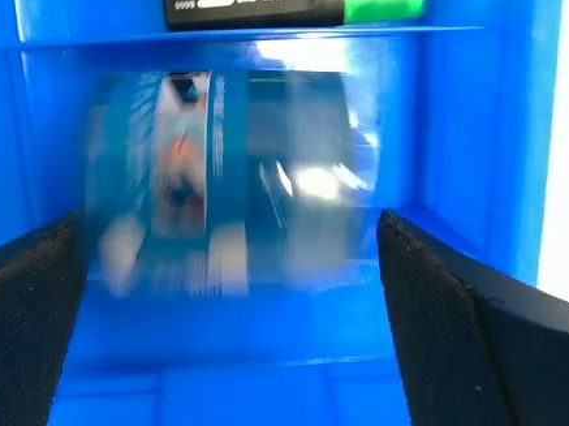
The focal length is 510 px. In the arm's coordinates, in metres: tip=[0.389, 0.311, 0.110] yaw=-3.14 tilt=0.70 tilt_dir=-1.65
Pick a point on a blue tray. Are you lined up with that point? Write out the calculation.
Blue tray: at (1, 12)
Spot straight below the gripper: (233, 219)
Gap right in the image ≈ -0.090 m
Gap up in the image ≈ 0.064 m
Image right, in the arm's axes = (cos(yaw), sin(yaw)) = (cos(-3.14), sin(-3.14)) = (-1.000, -0.002)
Image up, in the arm's axes = (-sin(yaw), cos(yaw)) = (0.002, -1.000)
Move = gap right · image right + gap up · image up = -0.090 · (-1.000, -0.002) + 0.064 · (0.002, -1.000) = (0.090, -0.064) m
Target = tip + move = (0.389, 0.311) + (0.090, -0.064) = (0.479, 0.247) m
Distance to move = √(0.090² + (-0.064)²) = 0.110 m
Lined up (within 0.02 m)? 0.110 ≥ 0.02, so no
